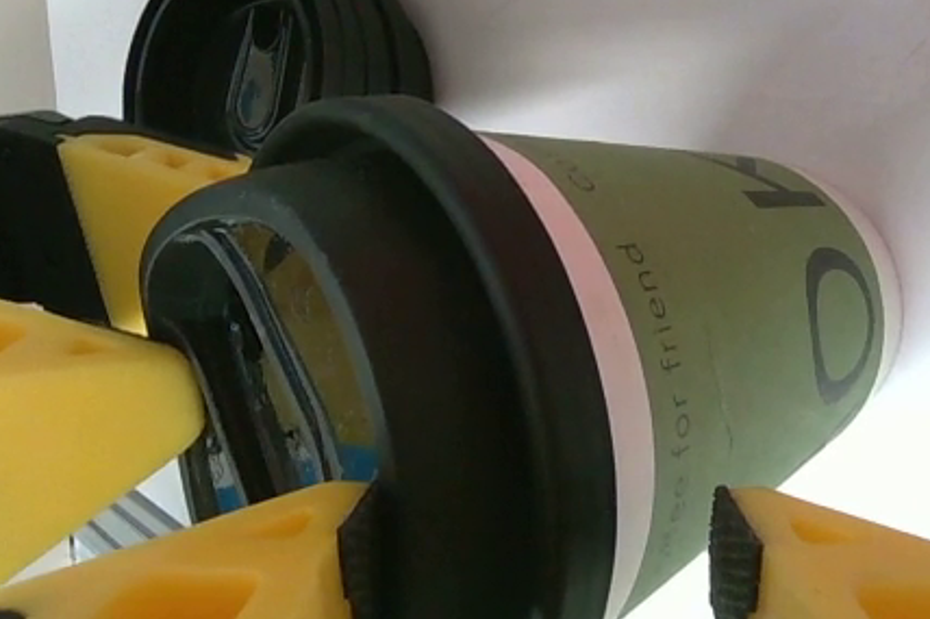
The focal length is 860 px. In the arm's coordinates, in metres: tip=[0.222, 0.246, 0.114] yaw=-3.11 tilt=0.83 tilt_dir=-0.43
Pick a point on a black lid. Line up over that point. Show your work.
Black lid: pixel (433, 263)
Going straight down, the gripper lands at: (555, 524)
Offset right in the picture: about -0.011 m
Offset up in the picture: about 0.029 m
Picture right, in the arm's axes = (cos(yaw), sin(yaw)) = (cos(-3.11), sin(-3.11)) = (-1.000, -0.032)
Picture up, in the arm's axes = (-sin(yaw), cos(yaw)) = (0.032, -1.000)
Move = offset right * picture right + offset up * picture up = -0.011 * (-1.000, -0.032) + 0.029 * (0.032, -1.000) = (0.012, -0.029) m
Goal = tip + move = (0.222, 0.246) + (0.012, -0.029) = (0.234, 0.217) m
Distance to move = sqrt(0.012^2 + (-0.029)^2) = 0.031 m
Lined up before moving (within 0.02 m)? 0.031 >= 0.02, so no
